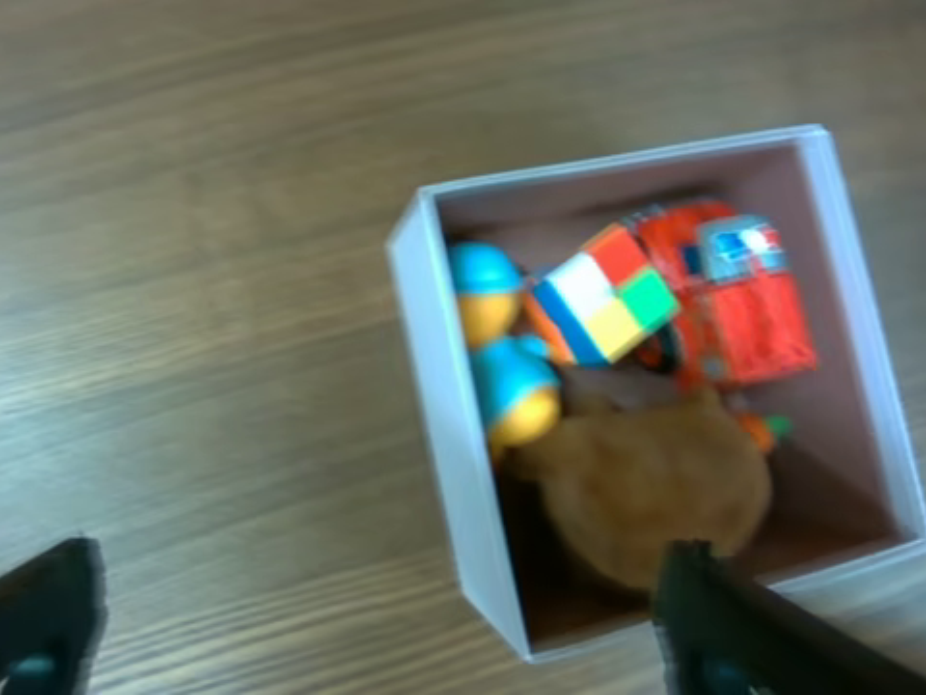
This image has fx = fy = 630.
Where is the red toy at x=734, y=340 left-right relative to the gripper fingers, and how far?
(A) 6.5 in to the left (B) 6.5 in to the right

(B)

How far away along the pointing direction is the colour cube at x=600, y=302 from the gripper fingertips?
(A) 8.2 in (B) 13.0 in

(A)

Left or right: which way must the jaws travel to line up with the box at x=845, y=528?
(A) left (B) right

(B)

how far ahead along the gripper direction is the red toy at x=734, y=340
(A) 10.6 in (B) 7.5 in

(B)

Whether the colour cube at x=600, y=302 is to the gripper's right.
(A) No (B) Yes

(B)

What left-right shift would put the TCP in line with the brown plush toy at x=653, y=475?
(A) 4.8 in to the left (B) 4.8 in to the right

(B)

After going 3 in forward, am I still short of the box?
(A) Yes (B) No

(A)

